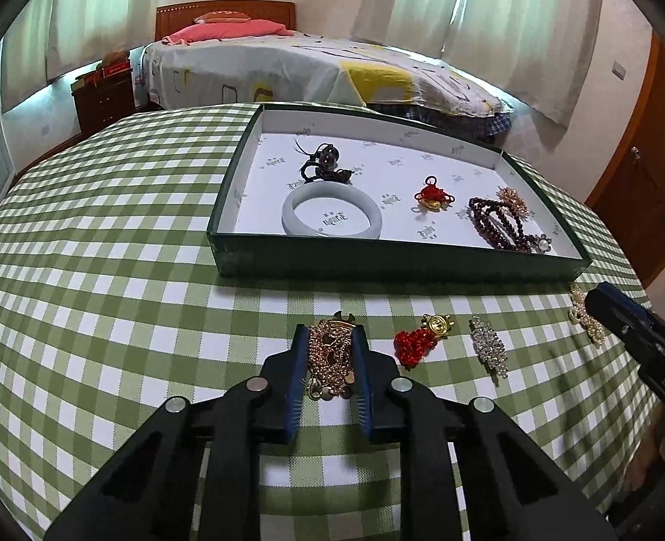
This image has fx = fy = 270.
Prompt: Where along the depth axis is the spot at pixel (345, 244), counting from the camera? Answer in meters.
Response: 0.129m

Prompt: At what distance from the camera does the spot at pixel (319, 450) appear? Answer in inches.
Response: 3.9in

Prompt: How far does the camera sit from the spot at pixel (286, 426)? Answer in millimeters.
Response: 63mm

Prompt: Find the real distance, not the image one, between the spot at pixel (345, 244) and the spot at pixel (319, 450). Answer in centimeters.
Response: 9.7cm

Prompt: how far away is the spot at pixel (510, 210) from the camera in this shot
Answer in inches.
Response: 8.5in

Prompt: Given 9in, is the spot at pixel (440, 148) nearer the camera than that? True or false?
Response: False

